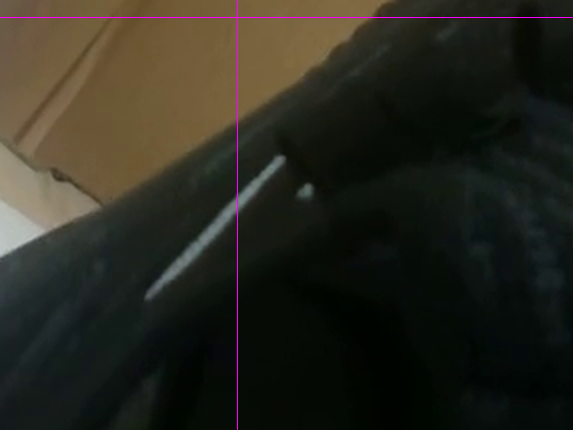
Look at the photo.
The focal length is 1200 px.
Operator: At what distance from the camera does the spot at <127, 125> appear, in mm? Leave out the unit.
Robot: 385
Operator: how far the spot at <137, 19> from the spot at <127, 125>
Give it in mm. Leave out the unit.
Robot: 37
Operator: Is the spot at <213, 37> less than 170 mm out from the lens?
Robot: No
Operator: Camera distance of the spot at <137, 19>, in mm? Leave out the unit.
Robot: 394
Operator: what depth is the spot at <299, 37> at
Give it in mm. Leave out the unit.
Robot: 403
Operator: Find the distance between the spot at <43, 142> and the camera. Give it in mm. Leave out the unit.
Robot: 381
